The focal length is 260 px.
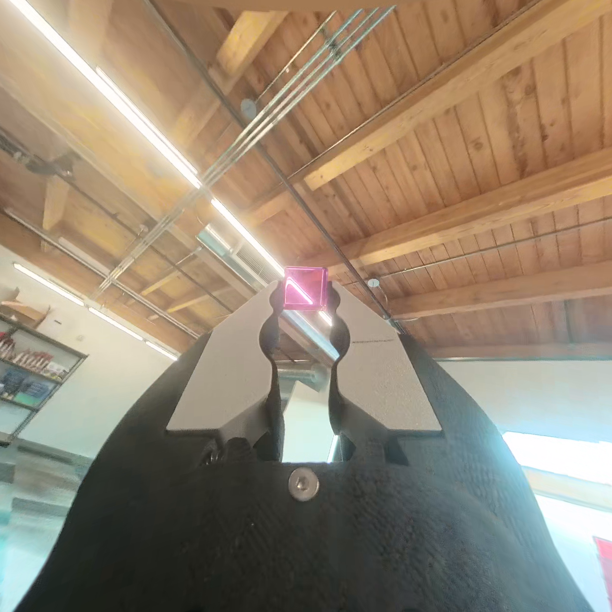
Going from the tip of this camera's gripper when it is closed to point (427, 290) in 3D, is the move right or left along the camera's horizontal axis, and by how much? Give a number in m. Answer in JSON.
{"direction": "right", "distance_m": 1.450}

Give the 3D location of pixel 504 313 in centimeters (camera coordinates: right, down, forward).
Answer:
(226.0, 8.2, 292.9)

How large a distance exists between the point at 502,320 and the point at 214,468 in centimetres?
378.5

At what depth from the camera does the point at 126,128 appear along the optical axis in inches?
98.91

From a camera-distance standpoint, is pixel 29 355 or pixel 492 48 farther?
pixel 29 355

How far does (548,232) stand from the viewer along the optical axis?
209.9cm

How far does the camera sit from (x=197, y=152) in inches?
102.61

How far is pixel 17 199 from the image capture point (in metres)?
4.58

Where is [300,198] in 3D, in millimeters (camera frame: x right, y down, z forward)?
(-46, -880, 2106)

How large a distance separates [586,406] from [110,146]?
16.890 feet

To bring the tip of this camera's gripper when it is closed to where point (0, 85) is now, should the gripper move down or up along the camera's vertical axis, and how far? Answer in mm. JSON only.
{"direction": "up", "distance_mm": 1760}

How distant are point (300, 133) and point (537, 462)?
3.78 meters

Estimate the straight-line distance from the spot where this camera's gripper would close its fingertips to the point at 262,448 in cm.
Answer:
15.3

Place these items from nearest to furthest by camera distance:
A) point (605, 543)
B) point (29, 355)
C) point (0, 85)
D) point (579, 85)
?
point (579, 85), point (605, 543), point (0, 85), point (29, 355)

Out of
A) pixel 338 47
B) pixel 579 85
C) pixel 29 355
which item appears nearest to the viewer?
pixel 338 47

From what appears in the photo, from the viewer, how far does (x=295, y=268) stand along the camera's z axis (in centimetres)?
14.1

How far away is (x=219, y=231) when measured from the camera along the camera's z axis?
246.4 cm

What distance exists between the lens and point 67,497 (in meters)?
3.50

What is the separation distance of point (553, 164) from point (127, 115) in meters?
2.67

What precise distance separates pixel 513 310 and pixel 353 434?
3.60 meters

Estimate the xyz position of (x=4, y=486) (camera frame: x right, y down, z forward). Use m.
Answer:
(-3.624, 2.177, 3.090)

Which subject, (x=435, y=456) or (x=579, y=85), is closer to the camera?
(x=435, y=456)

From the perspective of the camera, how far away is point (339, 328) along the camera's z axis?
0.10 metres

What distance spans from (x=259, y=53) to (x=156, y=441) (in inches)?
99.46

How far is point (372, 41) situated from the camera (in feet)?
5.16

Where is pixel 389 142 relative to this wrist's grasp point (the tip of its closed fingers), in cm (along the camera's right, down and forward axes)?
(55.4, -107.2, 154.7)

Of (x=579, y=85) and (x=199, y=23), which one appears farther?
(x=199, y=23)
